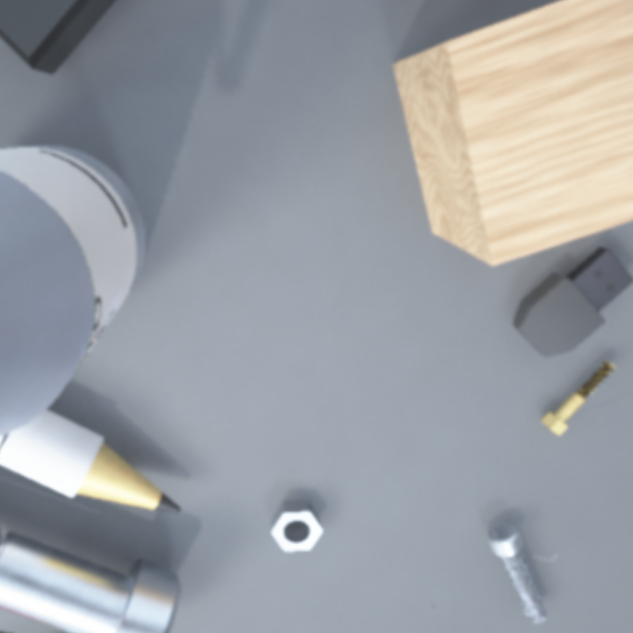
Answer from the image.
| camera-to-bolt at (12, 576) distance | 15.7 cm |
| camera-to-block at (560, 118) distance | 12.1 cm |
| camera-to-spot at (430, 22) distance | 15.4 cm |
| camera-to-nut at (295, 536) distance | 18.6 cm |
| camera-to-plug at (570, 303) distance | 16.9 cm |
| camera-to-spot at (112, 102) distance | 15.0 cm |
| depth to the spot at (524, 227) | 12.7 cm |
